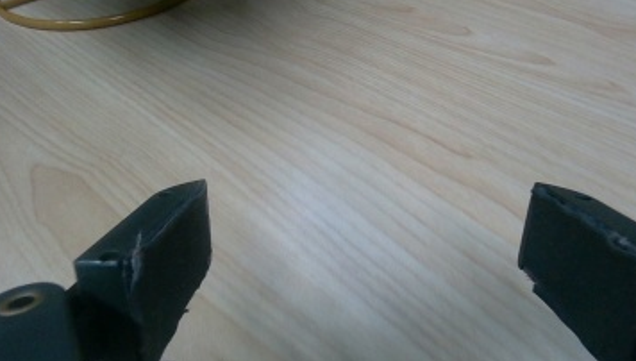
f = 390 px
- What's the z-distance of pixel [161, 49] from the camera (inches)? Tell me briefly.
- Close to 9 inches.
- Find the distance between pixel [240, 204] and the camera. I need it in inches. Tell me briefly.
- Somewhere near 6 inches.
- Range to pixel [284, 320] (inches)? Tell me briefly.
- 5 inches.
